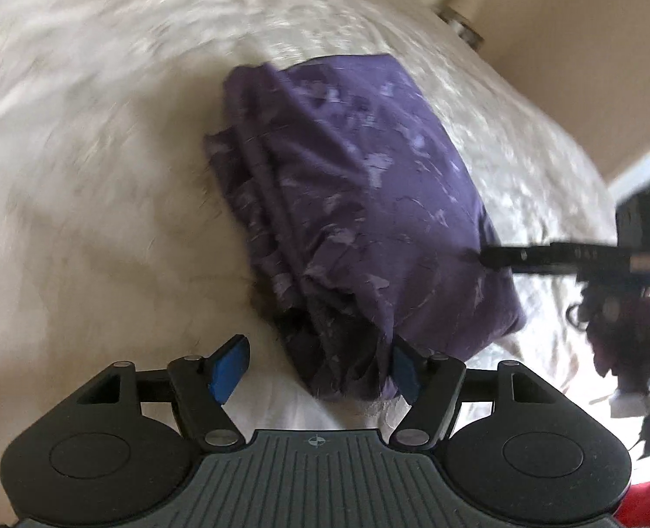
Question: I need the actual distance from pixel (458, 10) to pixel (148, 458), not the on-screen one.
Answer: 2.152 metres.

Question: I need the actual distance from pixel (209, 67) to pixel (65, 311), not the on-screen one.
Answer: 0.260 metres.

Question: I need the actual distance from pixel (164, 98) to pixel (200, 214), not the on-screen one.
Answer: 0.126 metres.

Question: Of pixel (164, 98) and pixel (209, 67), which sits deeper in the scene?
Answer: Pixel (209, 67).

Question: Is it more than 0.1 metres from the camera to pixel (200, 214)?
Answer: Yes.

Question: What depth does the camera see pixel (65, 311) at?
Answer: 0.134 metres.

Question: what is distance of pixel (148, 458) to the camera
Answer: 0.048 metres.

